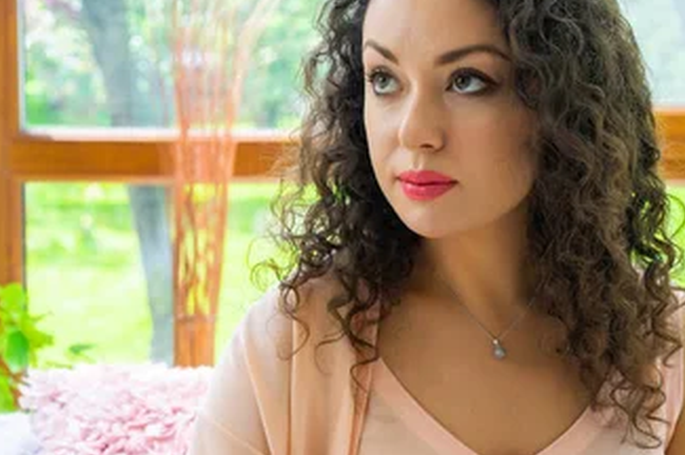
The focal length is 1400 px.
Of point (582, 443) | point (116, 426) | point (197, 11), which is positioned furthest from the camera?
point (197, 11)

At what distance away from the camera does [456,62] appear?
3.94 ft

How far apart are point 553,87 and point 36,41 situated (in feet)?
6.18

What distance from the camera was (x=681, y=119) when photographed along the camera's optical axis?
297cm

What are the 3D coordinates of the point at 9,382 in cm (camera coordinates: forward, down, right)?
(252, 28, -61)

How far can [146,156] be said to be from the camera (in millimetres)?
2869

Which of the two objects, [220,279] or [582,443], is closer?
[582,443]

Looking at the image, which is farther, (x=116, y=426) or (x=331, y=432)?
(x=116, y=426)

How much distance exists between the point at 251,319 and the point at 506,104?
12.1 inches

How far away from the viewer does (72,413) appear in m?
1.73

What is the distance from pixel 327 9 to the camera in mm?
1361

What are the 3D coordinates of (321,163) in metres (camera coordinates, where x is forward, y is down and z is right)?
(1.37, -0.06, -0.02)

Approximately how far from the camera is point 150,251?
2.94 m

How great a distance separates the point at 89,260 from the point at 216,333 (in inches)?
12.8

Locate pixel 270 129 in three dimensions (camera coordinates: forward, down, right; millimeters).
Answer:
(2916, -203, -149)

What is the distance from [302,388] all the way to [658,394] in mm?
324

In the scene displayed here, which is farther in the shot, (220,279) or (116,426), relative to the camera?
(220,279)

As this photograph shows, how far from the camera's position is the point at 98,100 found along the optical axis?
290cm

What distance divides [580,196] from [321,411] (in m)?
0.30

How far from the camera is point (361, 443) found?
1.26m

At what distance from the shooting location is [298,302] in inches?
51.4

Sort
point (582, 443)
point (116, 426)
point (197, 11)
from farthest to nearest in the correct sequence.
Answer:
point (197, 11) > point (116, 426) > point (582, 443)

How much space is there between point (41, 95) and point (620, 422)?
1.89 metres
